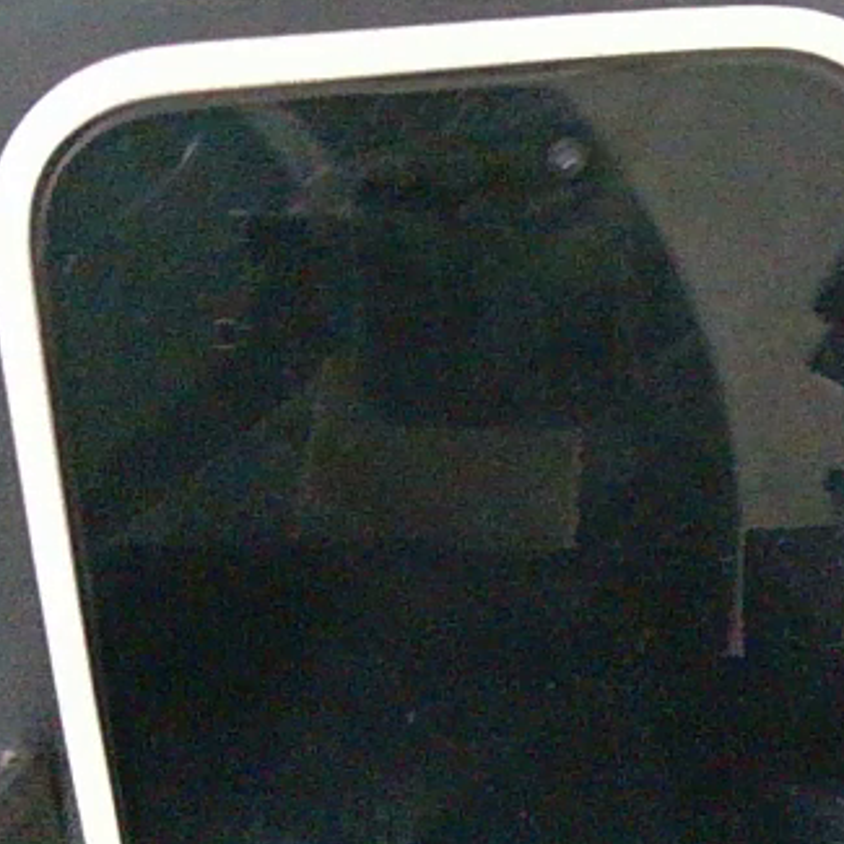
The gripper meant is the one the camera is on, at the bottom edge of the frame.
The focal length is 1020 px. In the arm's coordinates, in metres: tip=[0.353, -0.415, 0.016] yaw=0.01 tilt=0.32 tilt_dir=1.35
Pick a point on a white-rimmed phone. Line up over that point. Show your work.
White-rimmed phone: at (489, 492)
Where the gripper would land: (498, 822)
Gap right in the image: about -0.001 m
Gap up in the image: about 0.032 m
Image right, in the arm's axes = (cos(yaw), sin(yaw)) = (cos(0.01), sin(0.01)) = (1.000, 0.010)
Image up, in the arm's axes = (-sin(yaw), cos(yaw)) = (-0.010, 1.000)
Move = gap right * image right + gap up * image up = -0.001 * (1.000, 0.010) + 0.032 * (-0.010, 1.000) = (-0.001, 0.032) m
Target = tip + move = (0.353, -0.415) + (-0.001, 0.032) = (0.352, -0.383) m
Length of the move = sqrt((-0.001)^2 + 0.032^2) = 0.032 m
Lined up already (within 0.02 m)? 0.032 >= 0.02, so no
